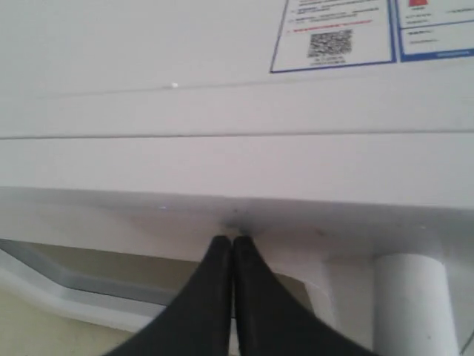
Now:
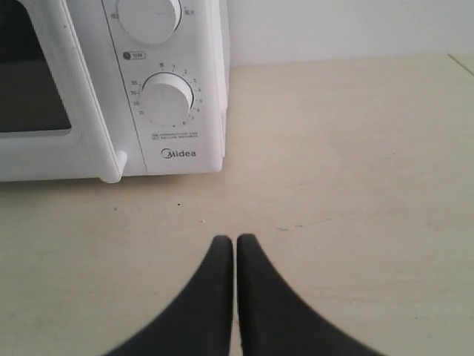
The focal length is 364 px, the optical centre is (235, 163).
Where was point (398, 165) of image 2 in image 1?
out of view
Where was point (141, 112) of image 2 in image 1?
out of view
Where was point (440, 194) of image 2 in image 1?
out of view
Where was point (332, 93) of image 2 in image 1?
out of view
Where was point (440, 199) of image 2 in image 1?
out of view
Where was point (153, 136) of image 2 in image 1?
out of view
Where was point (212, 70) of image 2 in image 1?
out of view
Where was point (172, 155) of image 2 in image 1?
out of view
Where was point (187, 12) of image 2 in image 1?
out of view
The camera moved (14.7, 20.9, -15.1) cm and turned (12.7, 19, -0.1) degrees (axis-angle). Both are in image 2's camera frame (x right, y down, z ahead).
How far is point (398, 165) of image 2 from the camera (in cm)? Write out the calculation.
Same point in image 1: out of view, so can't triangulate
Depth ≈ 42.2 cm
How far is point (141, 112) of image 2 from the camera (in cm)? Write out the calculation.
Same point in image 1: out of view, so can't triangulate
Depth ≈ 34.7 cm
